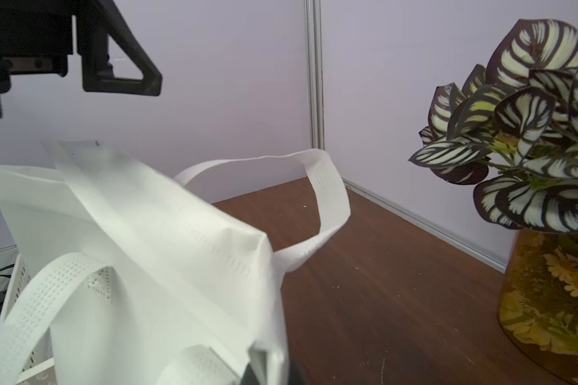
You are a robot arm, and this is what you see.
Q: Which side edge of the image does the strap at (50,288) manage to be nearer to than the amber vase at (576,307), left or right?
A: left
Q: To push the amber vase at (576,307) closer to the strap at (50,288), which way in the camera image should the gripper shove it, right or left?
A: left
